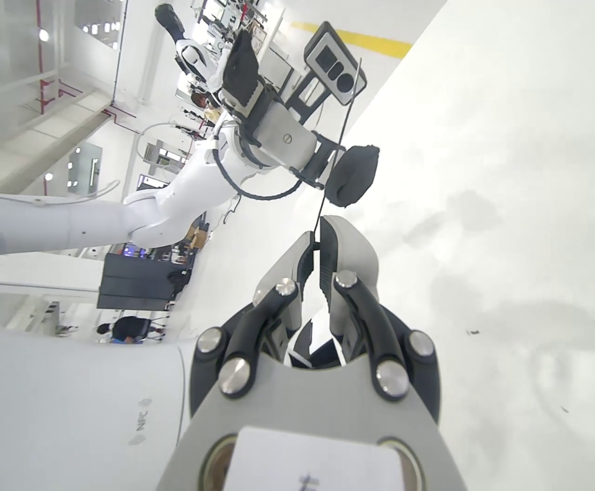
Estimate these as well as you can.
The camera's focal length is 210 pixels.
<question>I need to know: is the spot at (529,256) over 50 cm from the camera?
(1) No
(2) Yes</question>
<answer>(1) No</answer>
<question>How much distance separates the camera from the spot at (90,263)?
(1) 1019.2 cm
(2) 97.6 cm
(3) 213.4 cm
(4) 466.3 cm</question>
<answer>(4) 466.3 cm</answer>
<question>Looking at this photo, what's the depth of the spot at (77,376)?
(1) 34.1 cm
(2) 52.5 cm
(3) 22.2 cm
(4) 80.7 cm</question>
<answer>(3) 22.2 cm</answer>
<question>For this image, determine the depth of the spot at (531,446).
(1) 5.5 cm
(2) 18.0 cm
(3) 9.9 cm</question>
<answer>(2) 18.0 cm</answer>
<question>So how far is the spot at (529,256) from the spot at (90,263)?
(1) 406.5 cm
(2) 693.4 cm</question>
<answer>(2) 693.4 cm</answer>
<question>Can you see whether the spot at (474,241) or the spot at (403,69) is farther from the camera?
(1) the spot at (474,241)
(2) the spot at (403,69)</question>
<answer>(2) the spot at (403,69)</answer>
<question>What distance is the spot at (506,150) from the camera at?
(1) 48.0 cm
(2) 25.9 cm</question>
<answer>(2) 25.9 cm</answer>
